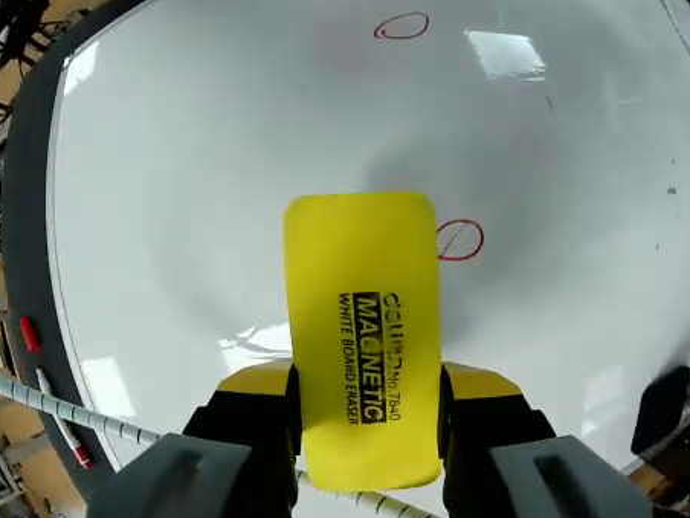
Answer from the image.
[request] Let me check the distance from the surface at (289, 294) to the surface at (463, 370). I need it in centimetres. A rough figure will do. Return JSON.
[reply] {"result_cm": 6}
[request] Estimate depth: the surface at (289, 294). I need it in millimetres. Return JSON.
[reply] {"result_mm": 95}
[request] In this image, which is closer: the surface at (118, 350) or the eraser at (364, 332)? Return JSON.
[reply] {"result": "eraser at (364, 332)"}
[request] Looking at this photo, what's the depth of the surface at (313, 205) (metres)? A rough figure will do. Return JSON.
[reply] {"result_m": 0.09}
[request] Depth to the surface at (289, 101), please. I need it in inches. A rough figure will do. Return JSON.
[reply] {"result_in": 8}
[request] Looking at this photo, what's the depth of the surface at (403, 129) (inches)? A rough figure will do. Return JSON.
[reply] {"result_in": 7}
